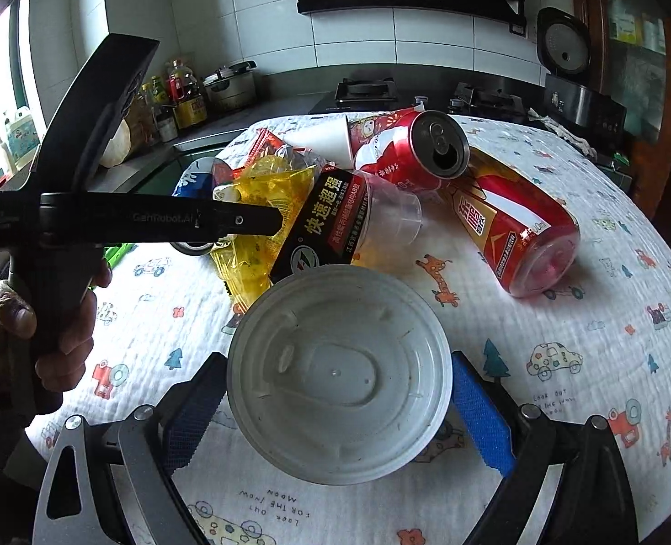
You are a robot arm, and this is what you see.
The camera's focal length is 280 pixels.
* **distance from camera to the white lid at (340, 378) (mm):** 116
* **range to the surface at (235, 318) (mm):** 193
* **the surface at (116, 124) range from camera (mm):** 118
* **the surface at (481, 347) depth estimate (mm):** 155
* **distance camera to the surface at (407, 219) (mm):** 201
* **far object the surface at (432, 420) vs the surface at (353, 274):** surface at (353, 274)
